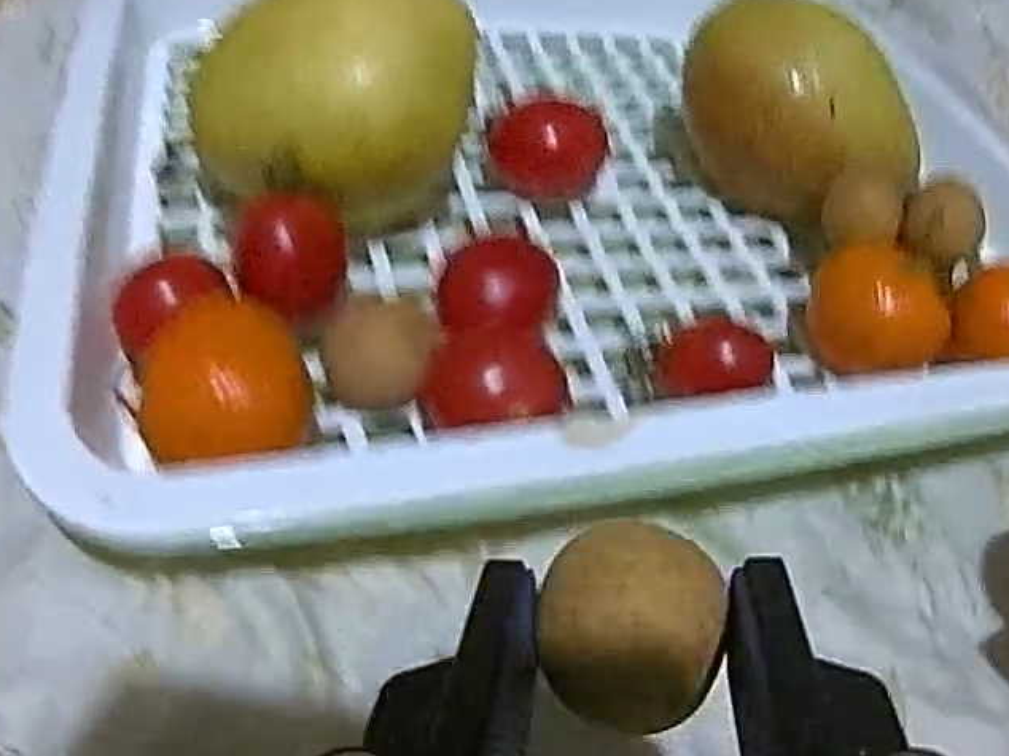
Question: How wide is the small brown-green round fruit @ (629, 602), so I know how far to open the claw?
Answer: 2.1 cm

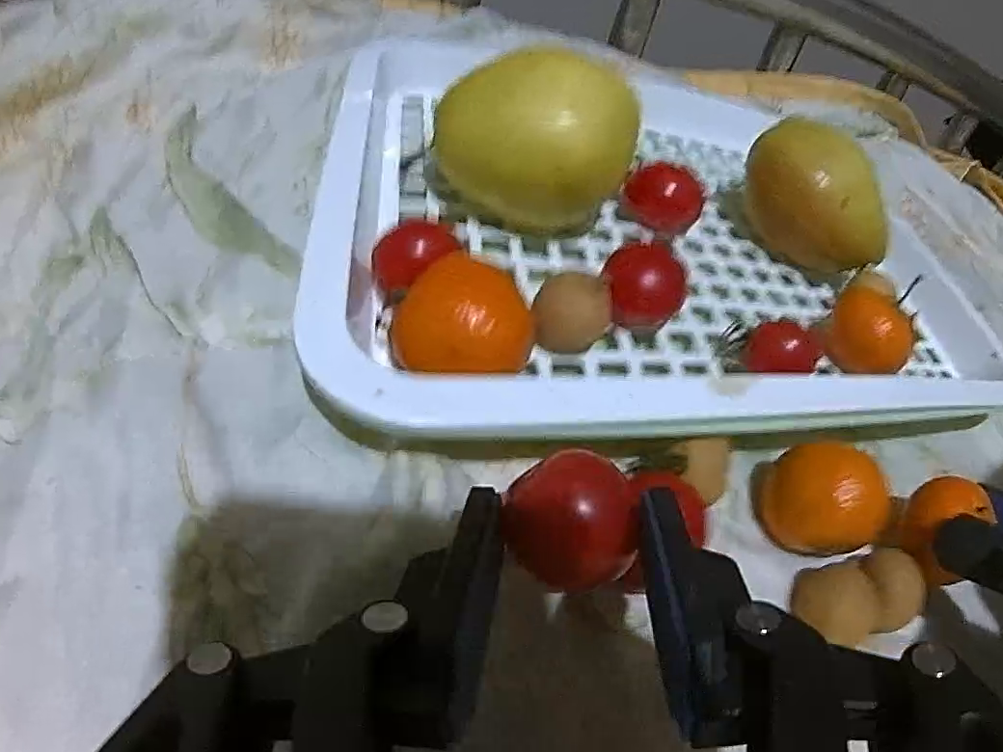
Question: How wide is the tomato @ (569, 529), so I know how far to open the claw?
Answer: 2.8 cm

